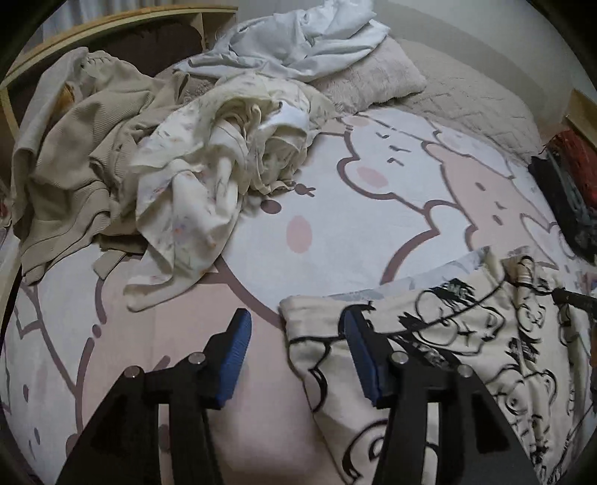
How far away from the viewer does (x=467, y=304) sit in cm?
18.5

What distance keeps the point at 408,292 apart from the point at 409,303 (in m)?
0.013

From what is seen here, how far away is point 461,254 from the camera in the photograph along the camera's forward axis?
22.6cm

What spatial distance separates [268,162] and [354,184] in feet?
0.403

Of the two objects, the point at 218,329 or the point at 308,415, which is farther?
the point at 218,329

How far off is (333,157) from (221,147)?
204mm

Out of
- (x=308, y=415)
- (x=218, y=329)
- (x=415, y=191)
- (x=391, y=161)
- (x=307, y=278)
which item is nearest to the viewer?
(x=308, y=415)

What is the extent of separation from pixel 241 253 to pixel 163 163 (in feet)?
0.372

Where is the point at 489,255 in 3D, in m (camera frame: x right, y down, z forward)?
(0.252, 0.001, 0.218)

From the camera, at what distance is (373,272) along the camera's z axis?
21.2 cm

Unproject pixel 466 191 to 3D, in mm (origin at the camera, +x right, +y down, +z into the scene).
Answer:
(288, -107, 298)

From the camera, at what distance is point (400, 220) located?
25.4 centimetres

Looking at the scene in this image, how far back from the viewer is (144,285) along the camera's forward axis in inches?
6.50

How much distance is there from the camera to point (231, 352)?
0.082m

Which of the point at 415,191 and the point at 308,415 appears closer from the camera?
the point at 308,415

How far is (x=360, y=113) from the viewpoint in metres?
0.432

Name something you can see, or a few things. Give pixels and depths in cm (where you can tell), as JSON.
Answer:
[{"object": "fuzzy pillow", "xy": [372, 75], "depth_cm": 37.3}, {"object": "white garment", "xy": [305, 40]}]

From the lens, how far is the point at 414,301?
19.0 cm
